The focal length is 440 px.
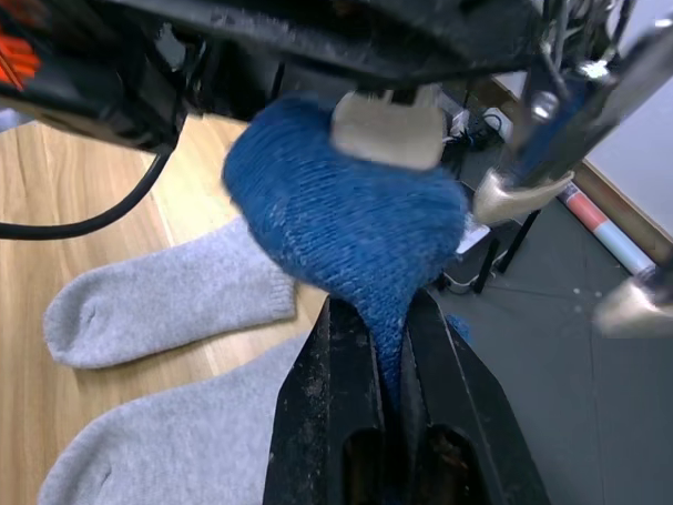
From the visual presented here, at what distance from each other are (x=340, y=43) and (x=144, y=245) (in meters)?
0.29

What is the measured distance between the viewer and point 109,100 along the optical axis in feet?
0.28

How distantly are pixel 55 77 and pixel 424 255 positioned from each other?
8.0 cm

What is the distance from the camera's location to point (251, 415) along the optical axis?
246 millimetres

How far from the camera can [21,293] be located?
1.019ft

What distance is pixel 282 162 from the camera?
8.8cm

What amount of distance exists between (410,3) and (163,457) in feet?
0.82

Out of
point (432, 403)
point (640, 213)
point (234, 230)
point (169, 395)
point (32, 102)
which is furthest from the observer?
point (640, 213)

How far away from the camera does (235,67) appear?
10.8cm

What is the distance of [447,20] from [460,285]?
95.1 centimetres

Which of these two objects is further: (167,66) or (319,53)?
(167,66)

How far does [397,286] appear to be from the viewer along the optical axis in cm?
7.7

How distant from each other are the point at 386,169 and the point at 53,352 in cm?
26.0

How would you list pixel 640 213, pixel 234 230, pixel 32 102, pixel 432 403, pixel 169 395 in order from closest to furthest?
pixel 432 403
pixel 32 102
pixel 169 395
pixel 234 230
pixel 640 213

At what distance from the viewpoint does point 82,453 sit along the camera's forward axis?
0.23m

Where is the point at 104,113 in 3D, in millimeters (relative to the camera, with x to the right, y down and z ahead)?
(-47, -28, 86)

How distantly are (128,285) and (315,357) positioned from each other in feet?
0.86

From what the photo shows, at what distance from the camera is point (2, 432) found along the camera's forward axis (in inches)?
10.20

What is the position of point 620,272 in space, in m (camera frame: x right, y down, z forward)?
(0.662, 0.047, 0.995)

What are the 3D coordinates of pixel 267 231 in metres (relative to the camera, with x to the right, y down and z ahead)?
(-0.013, -0.004, 0.085)

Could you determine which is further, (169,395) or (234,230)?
(234,230)

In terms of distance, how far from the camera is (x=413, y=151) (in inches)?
3.70

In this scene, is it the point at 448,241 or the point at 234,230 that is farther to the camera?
the point at 234,230
